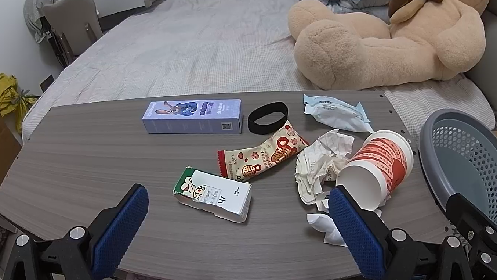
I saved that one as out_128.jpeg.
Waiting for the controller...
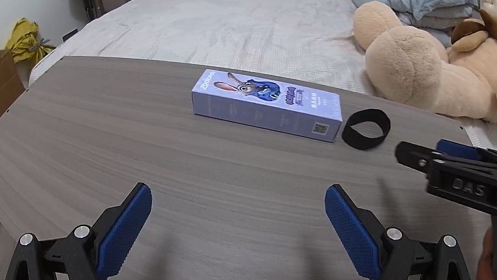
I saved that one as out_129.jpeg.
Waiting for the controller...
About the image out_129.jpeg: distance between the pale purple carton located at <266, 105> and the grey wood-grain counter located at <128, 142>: 142 millimeters
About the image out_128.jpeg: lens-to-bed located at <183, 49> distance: 803 millimeters
